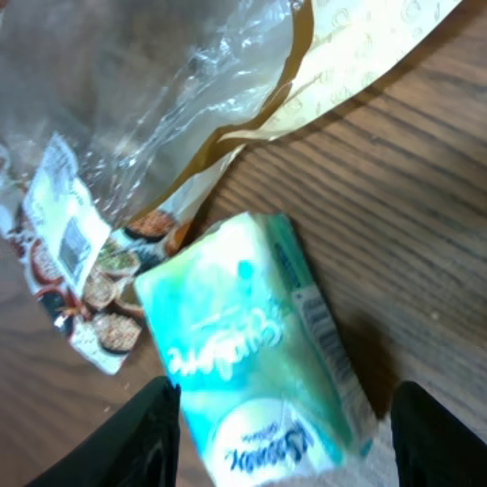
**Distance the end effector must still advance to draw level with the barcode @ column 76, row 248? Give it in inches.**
2.5 inches.

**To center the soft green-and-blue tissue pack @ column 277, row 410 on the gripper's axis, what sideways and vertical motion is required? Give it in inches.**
0.2 inches to the left, 0.9 inches down.

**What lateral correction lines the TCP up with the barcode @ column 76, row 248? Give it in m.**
0.077 metres to the left.

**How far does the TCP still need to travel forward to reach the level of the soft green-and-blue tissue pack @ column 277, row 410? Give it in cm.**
2.0 centimetres.

